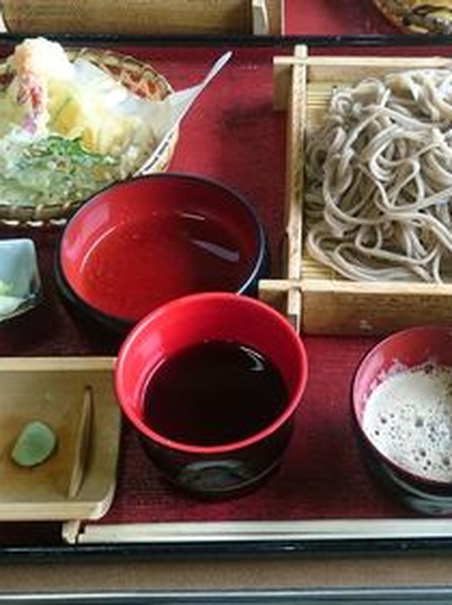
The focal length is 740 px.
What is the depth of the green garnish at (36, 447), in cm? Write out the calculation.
Opposite edges: (13, 445), (57, 445)
Actual size ≈ 2.1 cm
Size in pixels = 57 - 13 = 44 px
Distance from the camera = focal length × actual size / size in pixels = 740 × 2.1 / 44 = 35.3 cm
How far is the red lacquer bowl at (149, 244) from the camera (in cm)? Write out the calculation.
Opposite edges: (57, 253), (267, 253)
Actual size ≈ 11.8 cm
Size in pixels = 267 - 57 = 210 px
Distance from the camera = focal length × actual size / size in pixels = 740 × 11.8 / 210 = 41.6 cm
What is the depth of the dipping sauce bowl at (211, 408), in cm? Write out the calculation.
Opposite edges: (211, 292), (211, 498)
Actual size ≈ 9.4 cm
Size in pixels = 498 - 292 = 206 px
Distance from the camera = focal length × actual size / size in pixels = 740 × 9.4 / 206 = 33.8 cm
